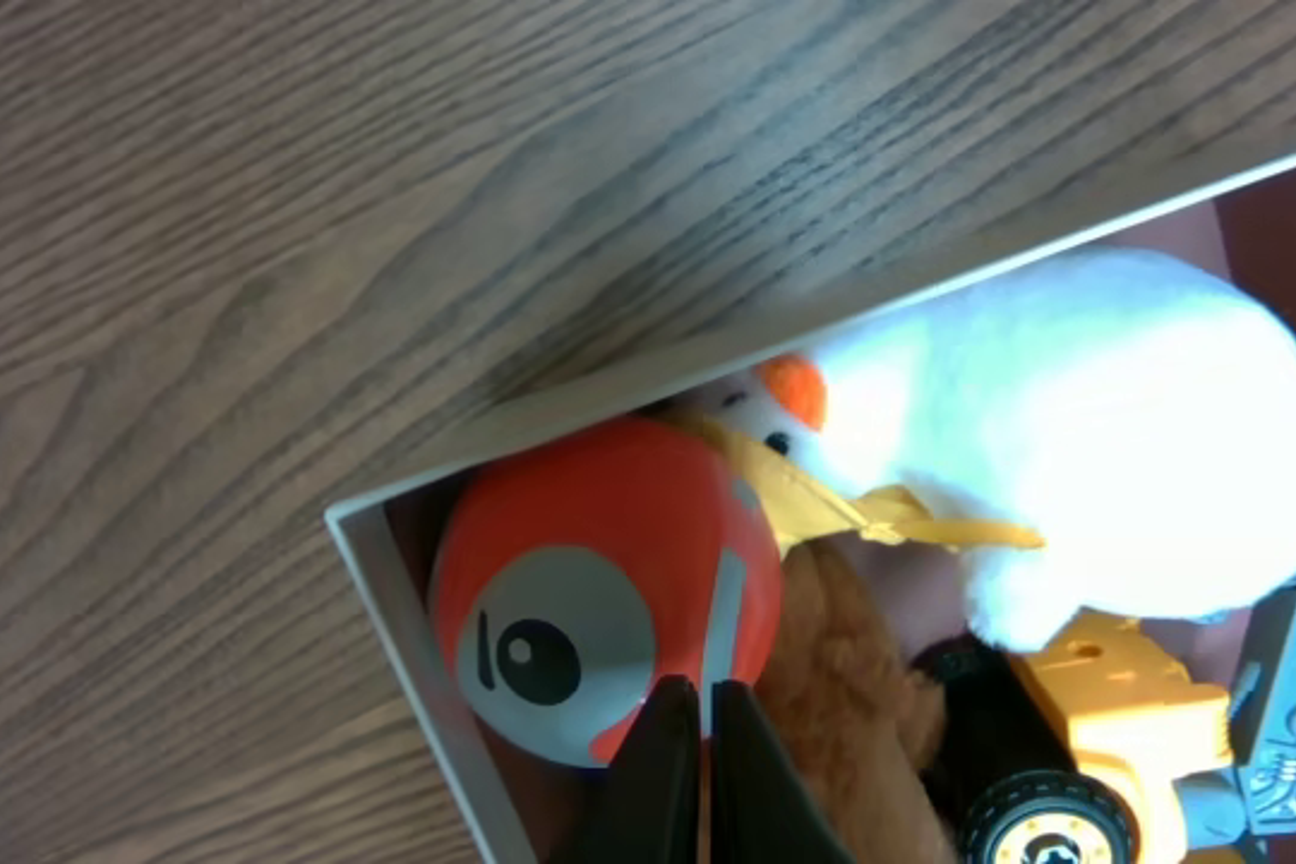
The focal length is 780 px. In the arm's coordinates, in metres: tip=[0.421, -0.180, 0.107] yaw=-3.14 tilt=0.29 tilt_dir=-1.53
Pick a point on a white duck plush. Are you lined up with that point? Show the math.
White duck plush: pixel (1078, 399)
Going straight down, the gripper lands at: (701, 663)
Error right in the image ≈ 0.065 m
Error up in the image ≈ 0.034 m
Image right, in the arm's axes = (cos(yaw), sin(yaw)) = (cos(-3.14), sin(-3.14)) = (-1.000, -0.002)
Image up, in the arm's axes = (-sin(yaw), cos(yaw)) = (0.002, -1.000)
Move = error right × image right + error up × image up = 0.065 × (-1.000, -0.002) + 0.034 × (0.002, -1.000) = (-0.065, -0.034) m
Goal = tip + move = (0.421, -0.180) + (-0.065, -0.034) = (0.356, -0.214) m
Length of the move = √((-0.065)² + (-0.034)²) = 0.073 m
Lined up (within 0.02 m)? 0.073 ≥ 0.02, so no
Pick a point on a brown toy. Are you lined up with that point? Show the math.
Brown toy: pixel (850, 706)
Going straight down, the gripper lands at: (701, 663)
Error right in the image ≈ 0.028 m
Error up in the image ≈ -0.026 m
Image right, in the arm's axes = (cos(yaw), sin(yaw)) = (cos(-3.14), sin(-3.14)) = (-1.000, -0.002)
Image up, in the arm's axes = (-sin(yaw), cos(yaw)) = (0.002, -1.000)
Move = error right × image right + error up × image up = 0.028 × (-1.000, -0.002) + (-0.026) × (0.002, -1.000) = (-0.028, 0.026) m
Goal = tip + move = (0.421, -0.180) + (-0.028, 0.026) = (0.393, -0.154) m
Length of the move = √((-0.028)² + 0.026²) = 0.038 m
Lined up (within 0.02 m)? 0.038 ≥ 0.02, so no
